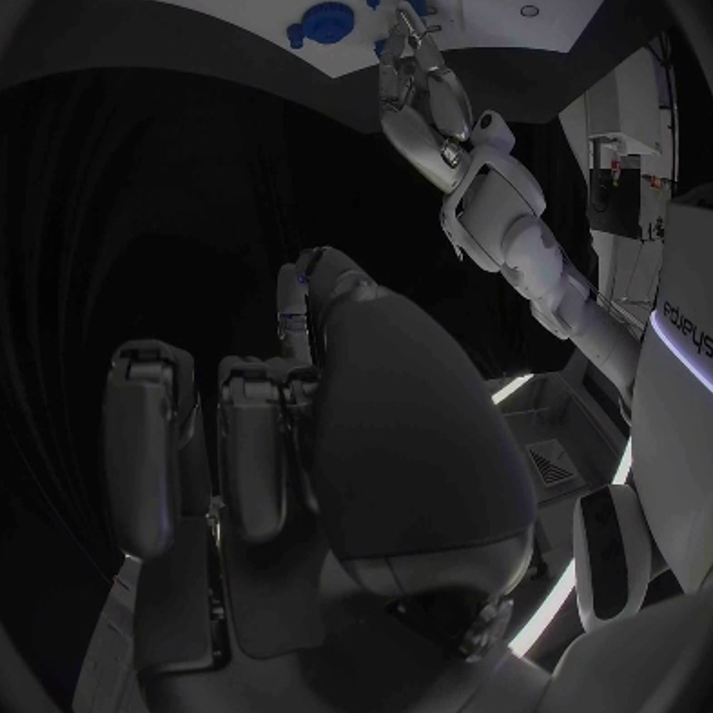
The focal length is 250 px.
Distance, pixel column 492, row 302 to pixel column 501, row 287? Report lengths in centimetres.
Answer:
8.0 cm
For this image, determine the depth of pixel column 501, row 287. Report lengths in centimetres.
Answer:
114.2 cm
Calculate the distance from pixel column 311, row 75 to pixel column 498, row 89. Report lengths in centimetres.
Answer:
38.2 cm
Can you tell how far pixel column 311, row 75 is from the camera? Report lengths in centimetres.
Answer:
30.8 cm
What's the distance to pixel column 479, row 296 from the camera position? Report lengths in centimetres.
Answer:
115.9 cm
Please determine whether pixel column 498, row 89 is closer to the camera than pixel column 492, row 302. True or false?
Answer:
true
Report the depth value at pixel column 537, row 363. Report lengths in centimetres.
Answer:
136.7 cm
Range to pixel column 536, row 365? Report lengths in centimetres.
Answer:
137.5 cm
